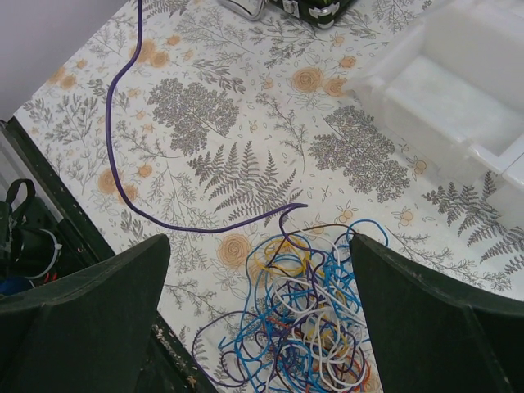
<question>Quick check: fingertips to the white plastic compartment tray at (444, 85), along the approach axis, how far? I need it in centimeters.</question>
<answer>26 cm</answer>
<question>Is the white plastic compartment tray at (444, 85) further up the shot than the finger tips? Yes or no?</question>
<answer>yes</answer>
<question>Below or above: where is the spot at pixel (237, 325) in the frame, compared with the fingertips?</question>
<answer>below</answer>
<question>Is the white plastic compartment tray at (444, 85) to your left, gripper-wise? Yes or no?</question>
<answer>no</answer>
